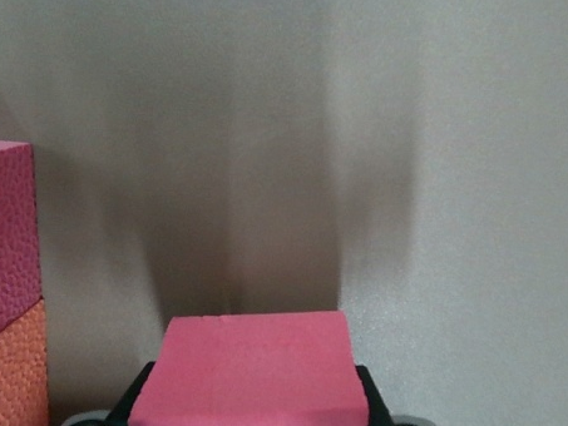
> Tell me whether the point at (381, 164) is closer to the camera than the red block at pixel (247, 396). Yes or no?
no
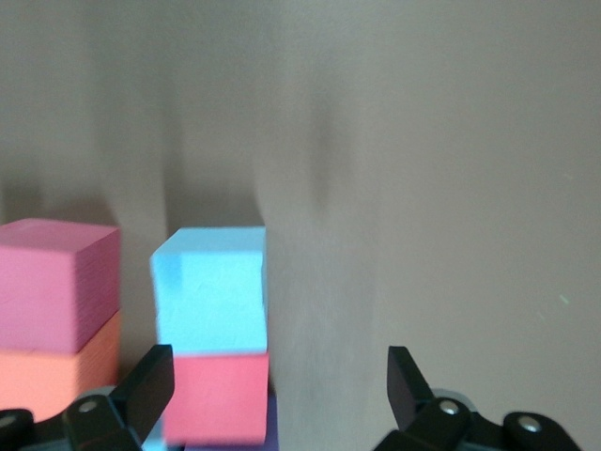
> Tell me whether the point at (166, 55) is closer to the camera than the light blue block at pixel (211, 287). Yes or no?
no
